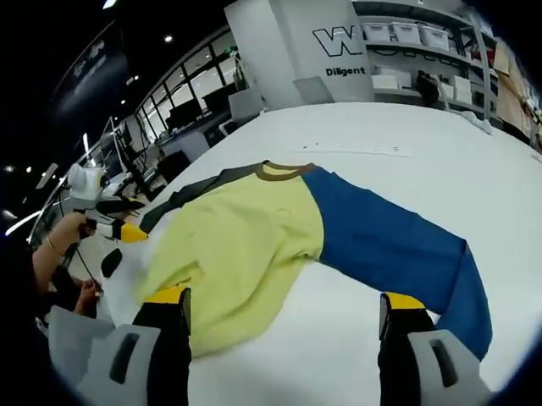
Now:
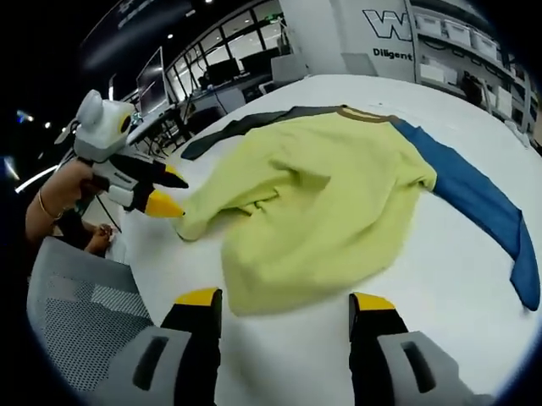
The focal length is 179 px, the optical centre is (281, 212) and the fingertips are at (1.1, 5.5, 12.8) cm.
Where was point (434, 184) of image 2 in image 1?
[319, 253]
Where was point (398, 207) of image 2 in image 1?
[275, 284]
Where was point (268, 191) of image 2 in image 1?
[184, 275]
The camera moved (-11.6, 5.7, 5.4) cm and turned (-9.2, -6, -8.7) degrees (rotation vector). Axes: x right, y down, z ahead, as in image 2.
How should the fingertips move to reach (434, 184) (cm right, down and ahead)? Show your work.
In image 1: (319, 253)
Lens distortion: too large to triangulate
Estimated depth ≈ 14.6 cm
Right of the camera ≈ 17.3 cm
Down from the camera ≈ -3.1 cm
Offset = (right, down, depth) - fingertips = (17.3, -3.1, 14.6) - (1.1, 5.5, 12.8) = (16.2, -8.6, 1.8) cm
Is that point where the fingertips would close? no
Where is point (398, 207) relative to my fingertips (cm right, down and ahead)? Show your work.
In image 1: (275, 284)
Lens distortion: too large to triangulate
Estimated depth ≈ 14.9 cm
Right of the camera ≈ 11.5 cm
Down from the camera ≈ -0.4 cm
Offset = (right, down, depth) - fingertips = (11.5, -0.4, 14.9) - (1.1, 5.5, 12.8) = (10.4, -5.9, 2.1) cm
Is that point where the fingertips would close? no
